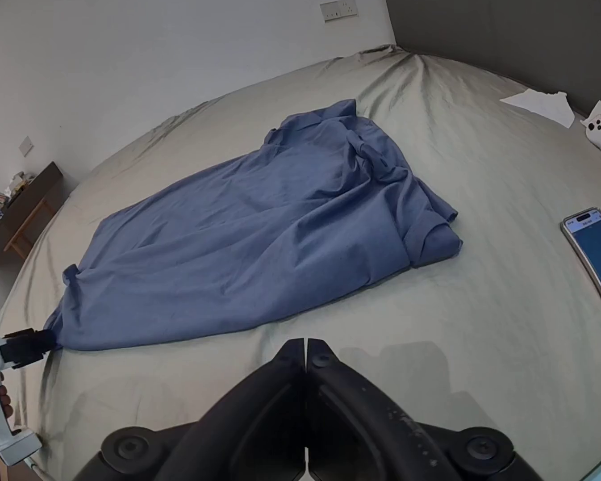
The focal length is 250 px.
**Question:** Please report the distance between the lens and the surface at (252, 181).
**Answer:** Depth: 39.7 cm.

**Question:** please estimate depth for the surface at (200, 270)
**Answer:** Close to 29.4 cm.

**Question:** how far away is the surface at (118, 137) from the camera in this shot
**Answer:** It's roughly 118.4 cm from the lens.

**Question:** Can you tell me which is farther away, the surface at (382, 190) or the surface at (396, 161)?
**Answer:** The surface at (396, 161) is further away.

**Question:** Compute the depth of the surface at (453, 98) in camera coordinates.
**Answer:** Around 41.7 cm.

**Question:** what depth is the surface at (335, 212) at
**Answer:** About 26.0 cm from the camera.

